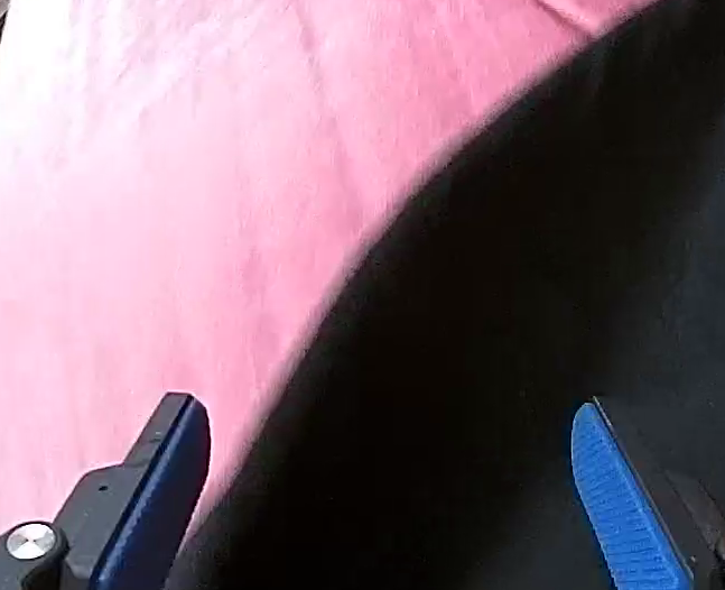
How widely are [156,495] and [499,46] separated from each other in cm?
18.7

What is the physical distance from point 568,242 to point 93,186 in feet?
0.90

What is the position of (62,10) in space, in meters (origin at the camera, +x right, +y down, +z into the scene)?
(-0.242, -0.221, 0.486)

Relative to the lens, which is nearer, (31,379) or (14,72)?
(31,379)

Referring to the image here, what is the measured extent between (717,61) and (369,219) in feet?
0.40

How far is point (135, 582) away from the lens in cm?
7.9

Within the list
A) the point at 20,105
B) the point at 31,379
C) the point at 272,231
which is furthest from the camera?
the point at 20,105

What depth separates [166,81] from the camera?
344mm

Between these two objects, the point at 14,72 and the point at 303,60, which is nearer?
the point at 303,60

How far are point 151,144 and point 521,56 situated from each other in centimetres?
19.6

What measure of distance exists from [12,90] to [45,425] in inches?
12.66

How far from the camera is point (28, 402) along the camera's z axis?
0.34 m

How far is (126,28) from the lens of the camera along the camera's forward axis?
39.7 centimetres

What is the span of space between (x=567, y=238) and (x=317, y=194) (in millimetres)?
104

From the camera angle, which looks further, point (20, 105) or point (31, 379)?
point (20, 105)

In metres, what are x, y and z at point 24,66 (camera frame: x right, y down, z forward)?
(-0.282, -0.182, 0.506)

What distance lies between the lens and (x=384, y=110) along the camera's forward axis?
0.799 ft

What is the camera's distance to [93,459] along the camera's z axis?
0.28m

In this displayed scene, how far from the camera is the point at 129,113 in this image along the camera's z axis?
0.36 m

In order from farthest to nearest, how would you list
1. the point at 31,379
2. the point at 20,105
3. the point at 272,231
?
the point at 20,105, the point at 31,379, the point at 272,231

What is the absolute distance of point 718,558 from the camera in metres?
0.07

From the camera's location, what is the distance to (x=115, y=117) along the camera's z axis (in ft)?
1.20

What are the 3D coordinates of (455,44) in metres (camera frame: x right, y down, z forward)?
(0.033, -0.088, 0.234)
